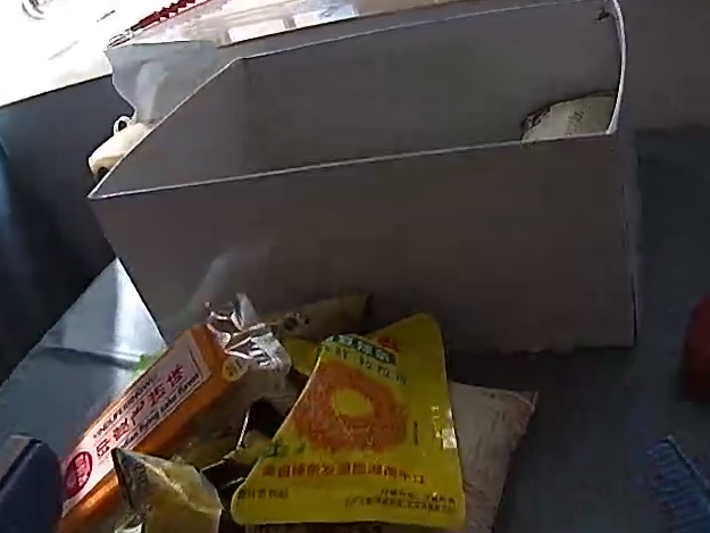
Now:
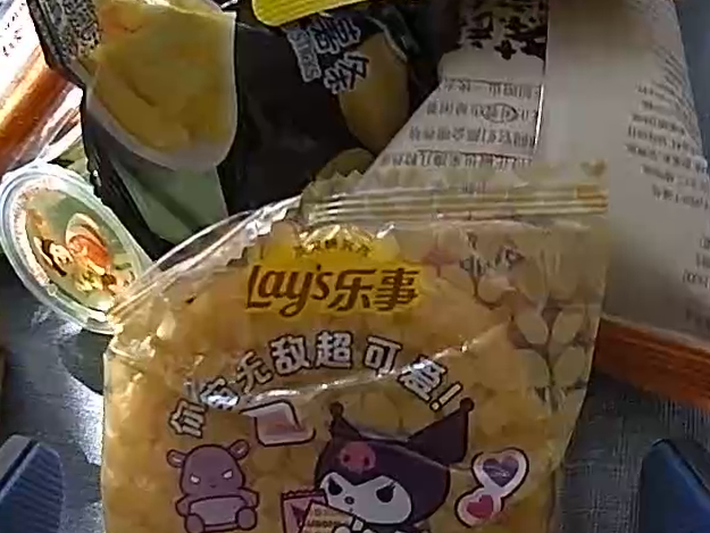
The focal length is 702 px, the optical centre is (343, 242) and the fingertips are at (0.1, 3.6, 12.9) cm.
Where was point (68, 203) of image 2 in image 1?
out of view
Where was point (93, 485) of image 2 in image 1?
out of view
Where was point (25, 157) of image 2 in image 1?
[108, 529]
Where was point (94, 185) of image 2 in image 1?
out of view
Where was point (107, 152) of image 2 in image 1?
out of view
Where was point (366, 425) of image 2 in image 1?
out of view
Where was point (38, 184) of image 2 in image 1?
out of view
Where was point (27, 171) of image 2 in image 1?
out of view
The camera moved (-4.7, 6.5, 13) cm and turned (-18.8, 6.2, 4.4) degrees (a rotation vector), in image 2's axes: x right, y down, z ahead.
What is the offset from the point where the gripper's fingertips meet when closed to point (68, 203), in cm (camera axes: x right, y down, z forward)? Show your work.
In image 1: out of view, so can't triangulate
Estimated depth ≈ 14.7 cm
Right of the camera ≈ -6.1 cm
Down from the camera ≈ -0.9 cm
From the fingertips = (right, down, depth) - fingertips = (-6.1, -0.9, 14.7) - (0.1, 3.6, 12.9) = (-6.2, -4.5, 1.8) cm
Is that point where the fingertips would close? no
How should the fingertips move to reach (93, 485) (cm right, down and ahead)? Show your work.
In image 1: out of view, so can't triangulate
Estimated depth ≈ 14.5 cm
Right of the camera ≈ -5.7 cm
Down from the camera ≈ 5.5 cm
From the fingertips = (right, down, depth) - fingertips = (-5.7, 5.5, 14.5) - (0.1, 3.6, 12.9) = (-5.8, 1.9, 1.6) cm
Is that point where the fingertips would close? no
